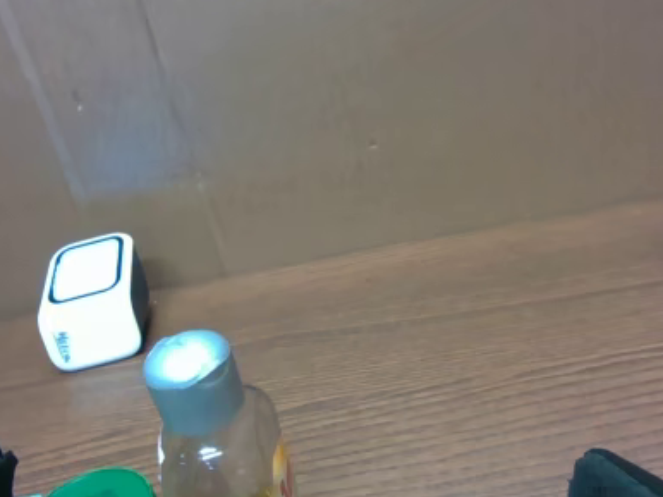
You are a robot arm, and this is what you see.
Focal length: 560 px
**Scrolling through this picture from its lower end, which of the yellow bottle located at (229, 478) or the silver cap located at (191, 370) do you come across first?**
the yellow bottle

**Swinging the camera left or right would put the yellow bottle located at (229, 478) closer to the centre of view. Which is it?**
left

**If your eyes travel down the frame, which of the yellow bottle located at (229, 478) or the silver cap located at (191, 370) is the final one they meet?**
the yellow bottle

